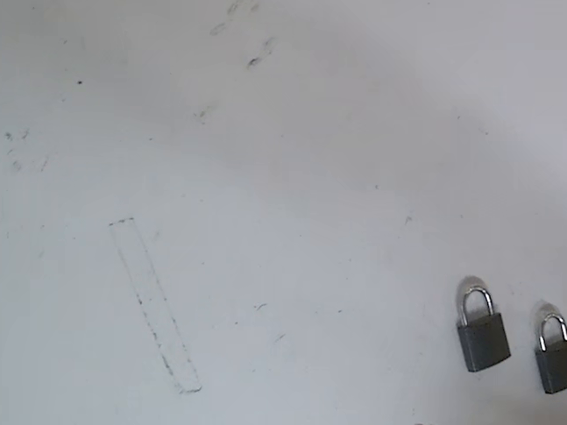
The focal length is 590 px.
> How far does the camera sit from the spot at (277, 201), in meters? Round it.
0.34
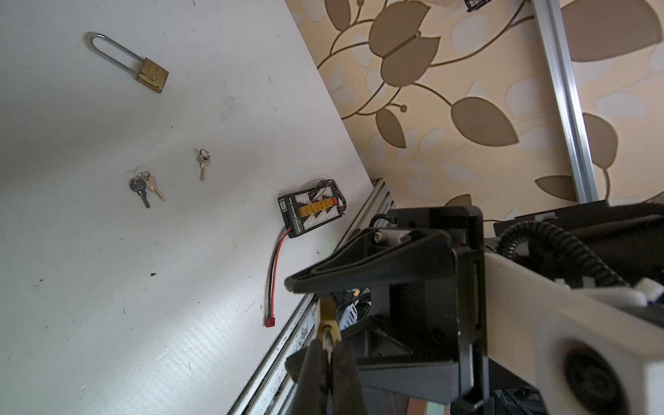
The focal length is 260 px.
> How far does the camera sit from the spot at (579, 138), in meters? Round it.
0.48
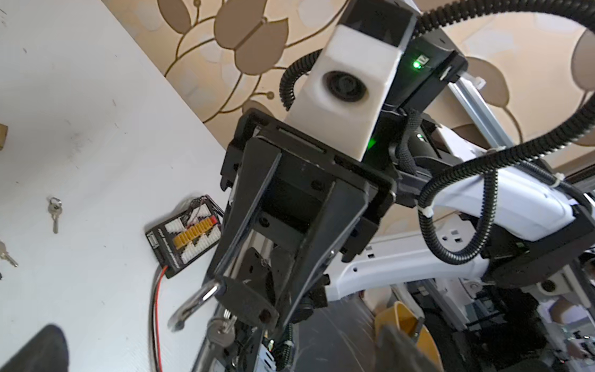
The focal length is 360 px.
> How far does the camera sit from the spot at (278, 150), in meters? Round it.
0.20
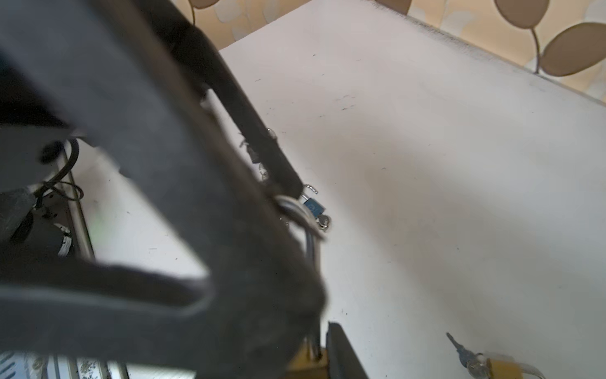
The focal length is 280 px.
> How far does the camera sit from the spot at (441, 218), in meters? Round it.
0.36
